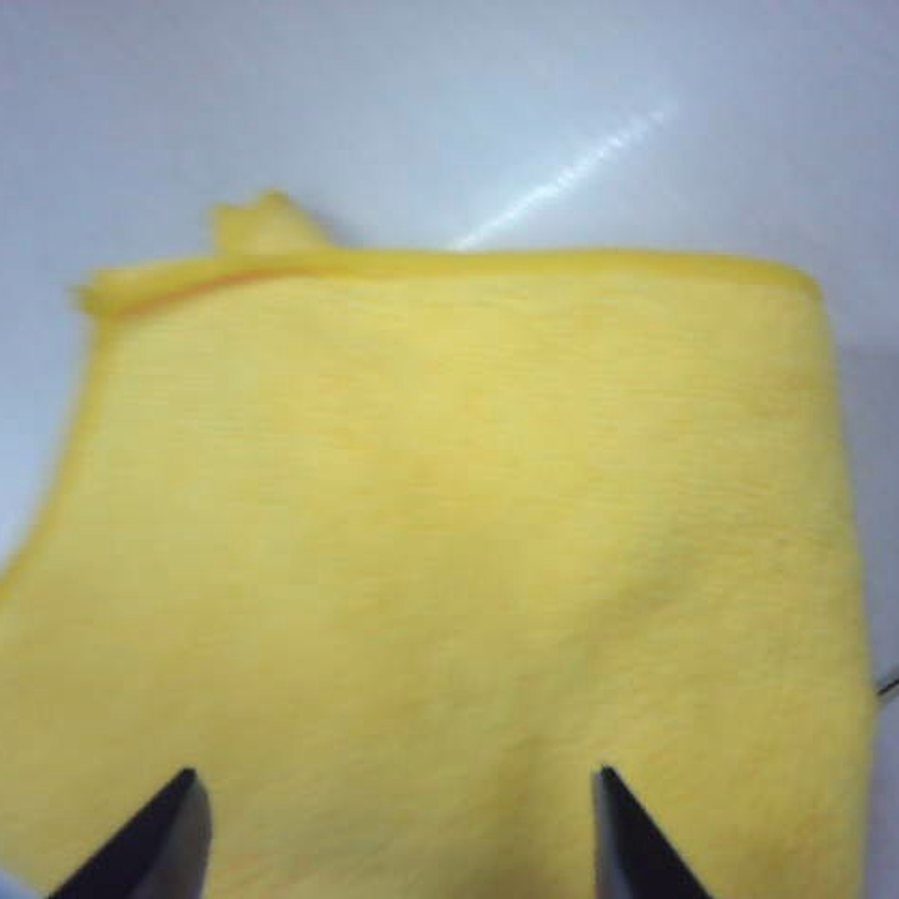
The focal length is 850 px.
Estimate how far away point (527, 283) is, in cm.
17.9
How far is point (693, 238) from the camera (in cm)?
18.1
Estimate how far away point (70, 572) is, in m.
0.18
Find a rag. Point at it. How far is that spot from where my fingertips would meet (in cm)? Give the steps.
Where the fingertips would meet: at (399, 778), depth: about 9.6 cm
Rag: at (450, 581), depth: about 16.1 cm
Ahead = object depth - fingertip depth = 16.1 - 9.6 = 6.5 cm
Right of the fingertips: about 0.4 cm
Down from the fingertips: about -1.2 cm
Distance = sqrt(ahead^2 + right^2 + down^2) = sqrt(6.5^2 + 0.4^2 + (-1.2)^2) = 6.6 cm
